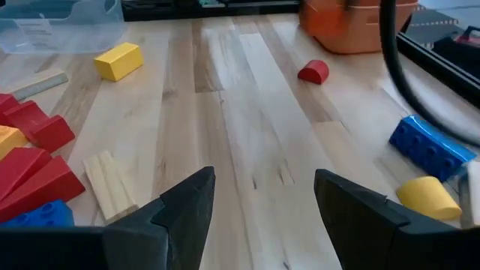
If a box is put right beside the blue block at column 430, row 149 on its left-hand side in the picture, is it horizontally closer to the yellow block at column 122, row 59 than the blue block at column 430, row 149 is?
yes

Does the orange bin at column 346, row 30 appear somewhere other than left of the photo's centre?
yes

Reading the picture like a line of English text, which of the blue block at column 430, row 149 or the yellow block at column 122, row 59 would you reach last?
the blue block

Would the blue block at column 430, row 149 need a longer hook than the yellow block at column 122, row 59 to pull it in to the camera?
no

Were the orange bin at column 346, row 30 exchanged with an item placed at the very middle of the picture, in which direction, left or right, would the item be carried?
right

